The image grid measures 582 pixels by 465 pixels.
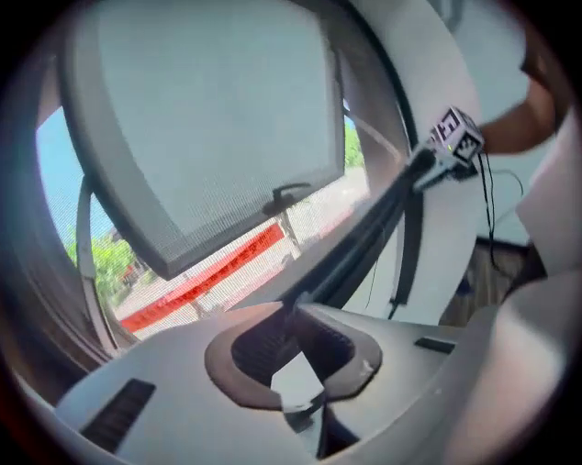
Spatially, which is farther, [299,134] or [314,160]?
[314,160]

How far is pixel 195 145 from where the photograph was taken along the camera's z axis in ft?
0.806

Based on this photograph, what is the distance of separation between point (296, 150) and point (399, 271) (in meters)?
0.828

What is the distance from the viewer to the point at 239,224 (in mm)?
405

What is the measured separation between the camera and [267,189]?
0.432 metres

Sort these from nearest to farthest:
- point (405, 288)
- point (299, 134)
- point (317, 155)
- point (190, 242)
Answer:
1. point (190, 242)
2. point (299, 134)
3. point (317, 155)
4. point (405, 288)

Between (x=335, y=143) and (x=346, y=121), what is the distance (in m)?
0.108

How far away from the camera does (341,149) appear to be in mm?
551

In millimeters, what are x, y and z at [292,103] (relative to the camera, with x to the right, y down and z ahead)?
(4, -409, 341)

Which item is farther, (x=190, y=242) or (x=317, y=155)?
(x=317, y=155)

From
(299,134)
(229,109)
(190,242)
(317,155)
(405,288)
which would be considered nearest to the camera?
(229,109)

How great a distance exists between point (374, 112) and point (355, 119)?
84 mm

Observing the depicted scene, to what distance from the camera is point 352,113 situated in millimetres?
437

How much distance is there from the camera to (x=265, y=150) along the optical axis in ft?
1.210

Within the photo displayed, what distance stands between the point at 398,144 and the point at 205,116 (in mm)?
607

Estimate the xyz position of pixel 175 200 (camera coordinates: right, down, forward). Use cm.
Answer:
(-27.2, -7.6, 26.8)

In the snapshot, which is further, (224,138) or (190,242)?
(190,242)

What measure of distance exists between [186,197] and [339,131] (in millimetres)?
617

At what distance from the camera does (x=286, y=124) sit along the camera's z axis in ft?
1.207

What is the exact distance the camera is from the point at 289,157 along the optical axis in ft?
1.416

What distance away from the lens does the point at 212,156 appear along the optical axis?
283 mm

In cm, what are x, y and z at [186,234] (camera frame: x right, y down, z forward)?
(-27.5, 0.5, 31.6)

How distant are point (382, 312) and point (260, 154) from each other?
1094mm
